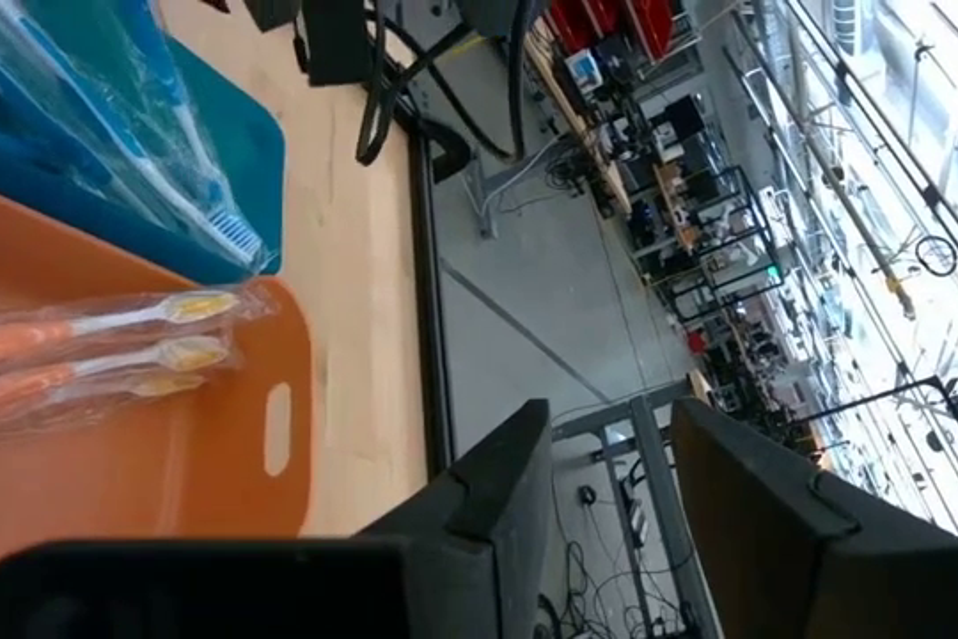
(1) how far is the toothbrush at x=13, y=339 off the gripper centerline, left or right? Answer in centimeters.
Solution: 21 centimeters to the left
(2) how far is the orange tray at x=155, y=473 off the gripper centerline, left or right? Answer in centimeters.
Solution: 20 centimeters to the left
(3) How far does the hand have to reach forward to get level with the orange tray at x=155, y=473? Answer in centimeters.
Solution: about 13 centimeters
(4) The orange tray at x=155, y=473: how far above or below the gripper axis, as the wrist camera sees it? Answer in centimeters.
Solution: 11 centimeters down
